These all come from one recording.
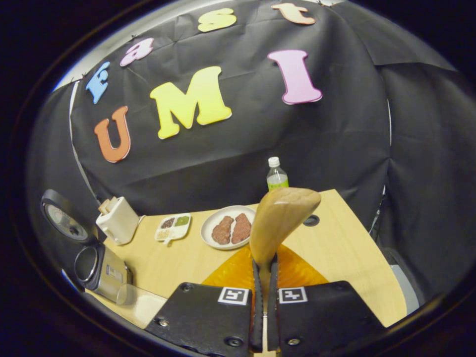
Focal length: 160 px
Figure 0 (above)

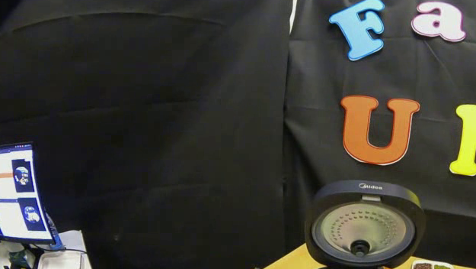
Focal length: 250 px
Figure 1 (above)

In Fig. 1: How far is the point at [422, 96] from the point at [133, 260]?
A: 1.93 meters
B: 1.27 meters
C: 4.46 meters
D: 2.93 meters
B
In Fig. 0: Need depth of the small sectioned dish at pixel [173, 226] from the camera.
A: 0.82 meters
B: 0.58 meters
B
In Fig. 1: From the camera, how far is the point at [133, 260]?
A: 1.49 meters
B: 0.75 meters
B
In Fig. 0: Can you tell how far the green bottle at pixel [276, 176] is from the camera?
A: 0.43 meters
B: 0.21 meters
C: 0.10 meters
A
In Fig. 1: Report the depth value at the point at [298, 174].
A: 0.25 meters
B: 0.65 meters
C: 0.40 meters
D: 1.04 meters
D
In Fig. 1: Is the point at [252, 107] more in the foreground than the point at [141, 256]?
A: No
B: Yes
A
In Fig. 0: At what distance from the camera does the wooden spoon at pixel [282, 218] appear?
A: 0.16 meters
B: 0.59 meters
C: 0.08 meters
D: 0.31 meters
C
